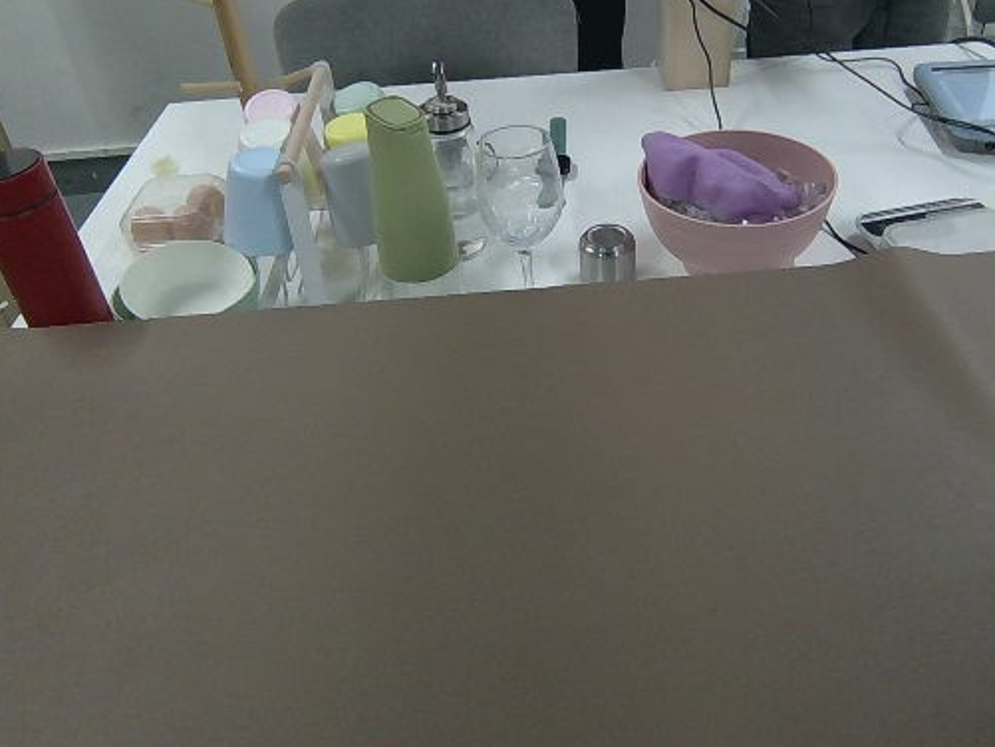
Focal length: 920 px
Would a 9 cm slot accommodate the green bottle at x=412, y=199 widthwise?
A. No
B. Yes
B
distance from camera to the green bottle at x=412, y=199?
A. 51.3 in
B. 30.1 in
B
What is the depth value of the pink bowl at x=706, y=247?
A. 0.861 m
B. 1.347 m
A
